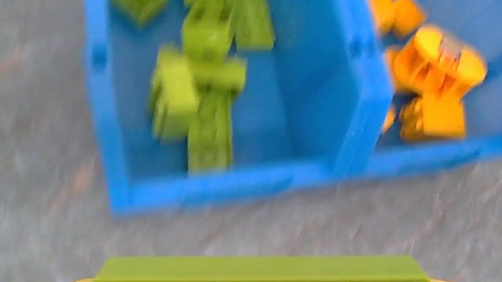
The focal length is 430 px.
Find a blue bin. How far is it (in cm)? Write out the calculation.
Location: (218, 186)
Edge pixels: (85, 50), (352, 19)
Apparent span = sqrt((352 - 85)^2 + (50 - 19)^2) = 269 px
True span ≈ 15.1 cm
Depth = focal length * true span / apparent span = 430 * 15.1 / 269 = 24.1 cm
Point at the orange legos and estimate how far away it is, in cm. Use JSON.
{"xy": [421, 75], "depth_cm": 34.7}
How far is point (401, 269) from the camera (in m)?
0.086
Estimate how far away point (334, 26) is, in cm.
26.6
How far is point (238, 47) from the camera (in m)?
0.348
